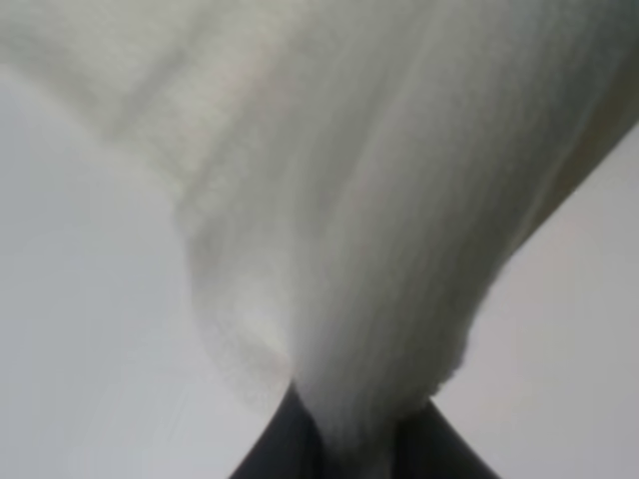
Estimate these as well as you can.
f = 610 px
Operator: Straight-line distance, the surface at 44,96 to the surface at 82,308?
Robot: 101 millimeters.
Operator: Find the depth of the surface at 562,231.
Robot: 219 millimeters.
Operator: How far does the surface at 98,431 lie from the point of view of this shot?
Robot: 320 millimeters.
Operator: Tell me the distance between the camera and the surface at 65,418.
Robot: 325 millimeters.
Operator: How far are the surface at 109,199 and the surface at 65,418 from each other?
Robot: 131 millimeters.
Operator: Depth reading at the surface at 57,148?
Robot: 272 millimeters.
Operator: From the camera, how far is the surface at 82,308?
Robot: 298 millimeters.
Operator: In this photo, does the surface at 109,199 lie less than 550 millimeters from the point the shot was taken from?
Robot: Yes.
